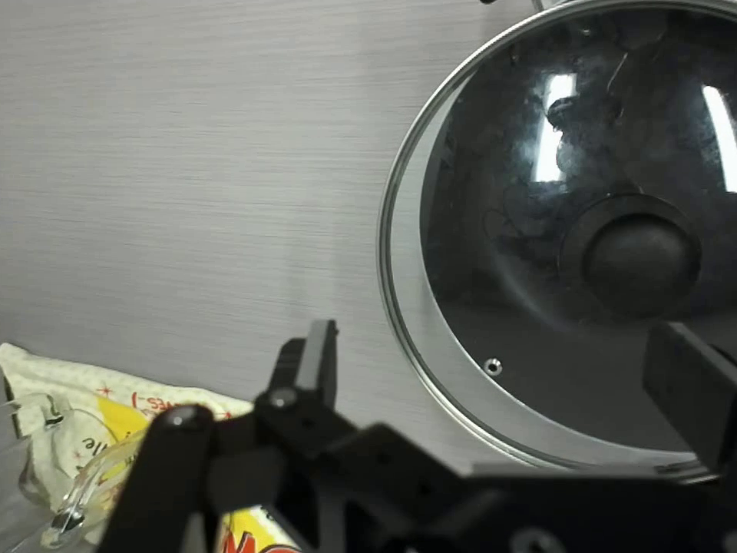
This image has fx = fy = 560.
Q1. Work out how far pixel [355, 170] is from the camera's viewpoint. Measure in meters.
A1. 0.456 m

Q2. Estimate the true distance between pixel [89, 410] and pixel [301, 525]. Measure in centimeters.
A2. 63.8 cm

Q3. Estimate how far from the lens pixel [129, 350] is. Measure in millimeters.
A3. 629 mm

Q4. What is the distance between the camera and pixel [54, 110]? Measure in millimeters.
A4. 573 mm

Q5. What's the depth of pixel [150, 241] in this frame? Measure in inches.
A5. 22.5 in

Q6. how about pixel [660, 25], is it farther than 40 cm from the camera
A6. no

